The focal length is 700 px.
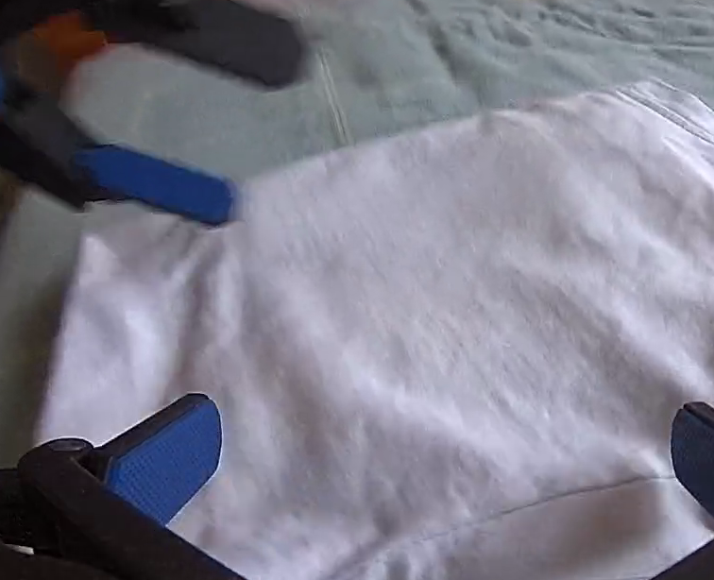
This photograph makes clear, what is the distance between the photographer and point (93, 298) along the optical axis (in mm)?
261

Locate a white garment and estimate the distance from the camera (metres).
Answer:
(473, 293), 0.219 metres

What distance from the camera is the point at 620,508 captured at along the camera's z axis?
0.483ft

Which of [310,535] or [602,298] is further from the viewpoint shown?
[602,298]

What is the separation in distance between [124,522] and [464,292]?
161mm

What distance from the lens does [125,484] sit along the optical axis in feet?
0.326

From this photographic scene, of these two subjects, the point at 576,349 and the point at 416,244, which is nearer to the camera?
the point at 576,349

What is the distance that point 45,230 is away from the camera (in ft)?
1.245

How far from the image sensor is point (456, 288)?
22.4 cm

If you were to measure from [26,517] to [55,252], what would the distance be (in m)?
0.298

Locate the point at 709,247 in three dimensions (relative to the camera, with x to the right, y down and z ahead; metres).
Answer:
(0.112, -0.013, 0.205)

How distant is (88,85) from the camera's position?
61.9 cm

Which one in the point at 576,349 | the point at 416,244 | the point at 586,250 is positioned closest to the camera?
the point at 576,349

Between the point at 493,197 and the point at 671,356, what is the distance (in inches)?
4.17

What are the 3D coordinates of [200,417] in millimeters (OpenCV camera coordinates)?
(-29, 23, 126)

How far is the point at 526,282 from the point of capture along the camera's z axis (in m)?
0.216

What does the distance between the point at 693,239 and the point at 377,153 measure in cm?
14.3

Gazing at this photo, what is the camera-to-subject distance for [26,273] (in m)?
0.346
